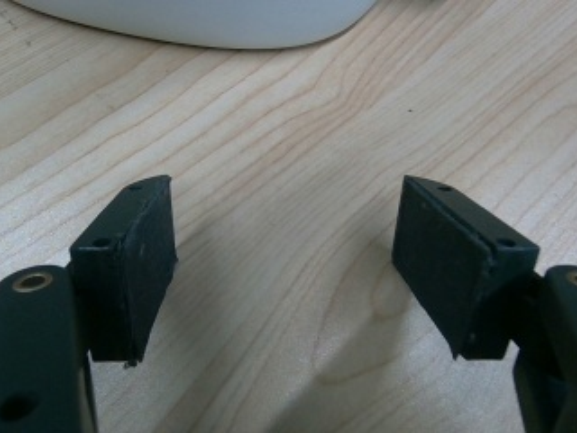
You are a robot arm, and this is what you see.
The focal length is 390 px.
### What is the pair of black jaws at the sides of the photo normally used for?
The jaws are normally used for gripping and holding objects.

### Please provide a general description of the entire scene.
Two black gripper fingers extend into view from the left and right above a light surface with a wood-grain pattern. A smooth, pale object is partly visible at the top edge, and the space between the fingers is empty.

### Which sits in front relative to the camera, the spot at column 54, row 354 or the spot at column 210, row 20?
The spot at column 54, row 354

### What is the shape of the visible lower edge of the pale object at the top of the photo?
The visible lower edge of the pale object is curved.

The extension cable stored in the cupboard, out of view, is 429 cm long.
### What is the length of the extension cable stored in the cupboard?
The extension cable is 429 cm long.

